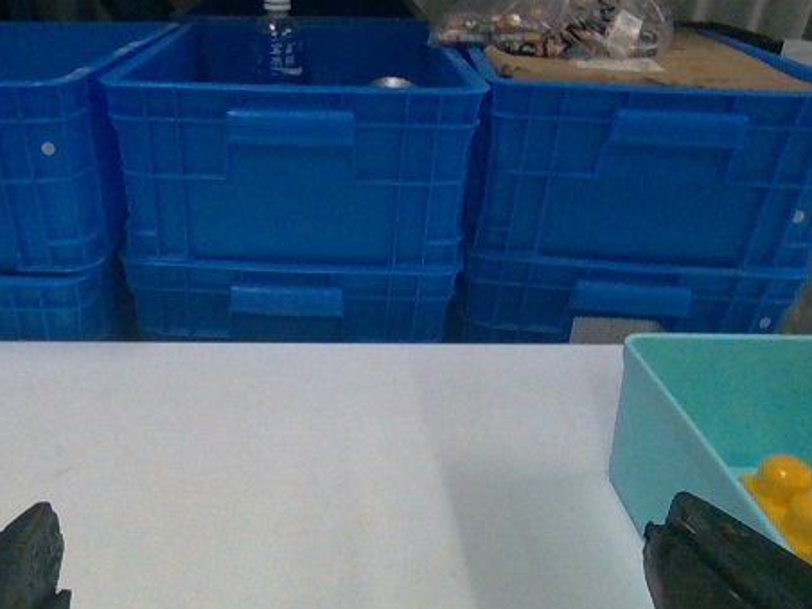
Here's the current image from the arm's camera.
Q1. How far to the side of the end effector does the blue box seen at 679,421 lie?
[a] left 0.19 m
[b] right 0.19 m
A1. [b] right 0.19 m

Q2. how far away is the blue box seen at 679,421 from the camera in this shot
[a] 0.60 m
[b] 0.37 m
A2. [b] 0.37 m

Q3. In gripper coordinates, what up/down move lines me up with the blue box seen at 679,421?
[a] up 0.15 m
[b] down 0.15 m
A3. [b] down 0.15 m

